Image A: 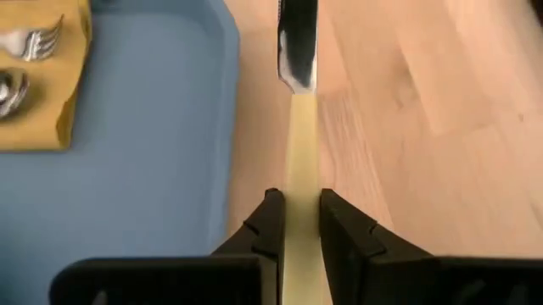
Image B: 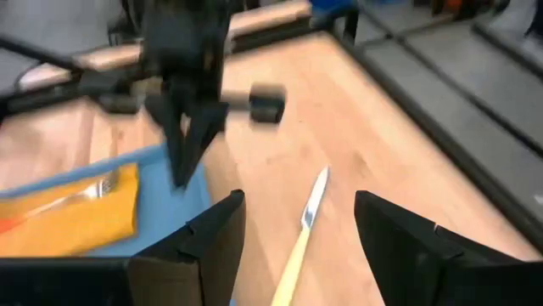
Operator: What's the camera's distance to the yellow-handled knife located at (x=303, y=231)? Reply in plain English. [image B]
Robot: The yellow-handled knife located at (x=303, y=231) sits 349 mm from the camera.
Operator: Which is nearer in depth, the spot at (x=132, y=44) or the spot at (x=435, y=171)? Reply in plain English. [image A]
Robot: Between the spot at (x=132, y=44) and the spot at (x=435, y=171), the one closer to the camera is the spot at (x=435, y=171).
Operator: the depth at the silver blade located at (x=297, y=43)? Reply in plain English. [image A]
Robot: The depth at the silver blade located at (x=297, y=43) is 108 mm.
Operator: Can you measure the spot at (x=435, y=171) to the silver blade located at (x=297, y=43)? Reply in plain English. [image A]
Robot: From the spot at (x=435, y=171) to the silver blade located at (x=297, y=43) it is 139 mm.
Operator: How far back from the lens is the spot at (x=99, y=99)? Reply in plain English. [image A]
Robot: Relative to the camera, the spot at (x=99, y=99) sits at a depth of 204 mm.
